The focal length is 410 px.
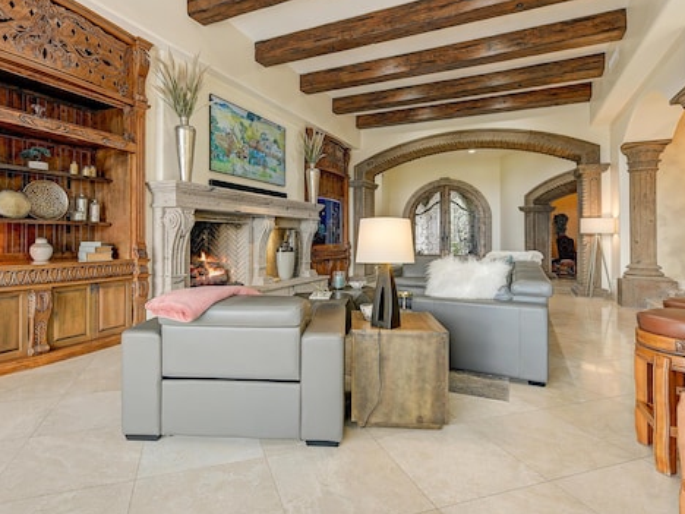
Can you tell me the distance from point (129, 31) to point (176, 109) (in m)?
0.75

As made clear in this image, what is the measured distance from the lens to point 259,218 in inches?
211

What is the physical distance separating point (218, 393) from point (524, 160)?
995 centimetres

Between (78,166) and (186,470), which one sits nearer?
(186,470)

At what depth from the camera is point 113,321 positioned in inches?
140

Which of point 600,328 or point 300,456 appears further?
point 600,328

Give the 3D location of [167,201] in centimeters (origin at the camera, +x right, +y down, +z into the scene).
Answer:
(-170, -54, 382)

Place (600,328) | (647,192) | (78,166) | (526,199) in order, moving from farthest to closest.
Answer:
(526,199) → (647,192) → (600,328) → (78,166)

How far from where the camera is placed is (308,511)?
1459mm

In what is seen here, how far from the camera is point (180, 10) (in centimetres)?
395

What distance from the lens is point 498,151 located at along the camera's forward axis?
401 inches

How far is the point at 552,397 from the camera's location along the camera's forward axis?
2.65 m

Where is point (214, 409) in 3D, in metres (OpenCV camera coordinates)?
(-0.61, 0.72, 1.91)

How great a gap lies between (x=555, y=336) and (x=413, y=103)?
14.0 ft

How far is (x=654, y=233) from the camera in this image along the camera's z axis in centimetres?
602

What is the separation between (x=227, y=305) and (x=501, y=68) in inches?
224

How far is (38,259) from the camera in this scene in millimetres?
3130

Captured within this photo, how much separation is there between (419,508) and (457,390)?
4.22 feet

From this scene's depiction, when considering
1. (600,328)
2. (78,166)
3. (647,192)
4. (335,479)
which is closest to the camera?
(335,479)

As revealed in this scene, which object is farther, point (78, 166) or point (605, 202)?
point (605, 202)

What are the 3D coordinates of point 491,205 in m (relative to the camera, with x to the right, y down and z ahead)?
(3.69, -1.30, 10.47)

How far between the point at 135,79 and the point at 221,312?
2886 mm

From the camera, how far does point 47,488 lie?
60.3 inches
